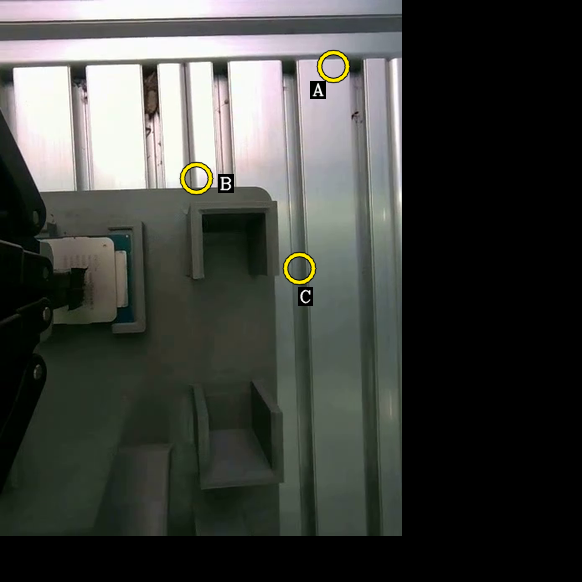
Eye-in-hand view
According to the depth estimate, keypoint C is 19.2 centimetres from the camera.
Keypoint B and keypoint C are 7.9 centimetres apart.
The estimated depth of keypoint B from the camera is 18.7 centimetres.
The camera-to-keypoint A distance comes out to 18.9 centimetres.
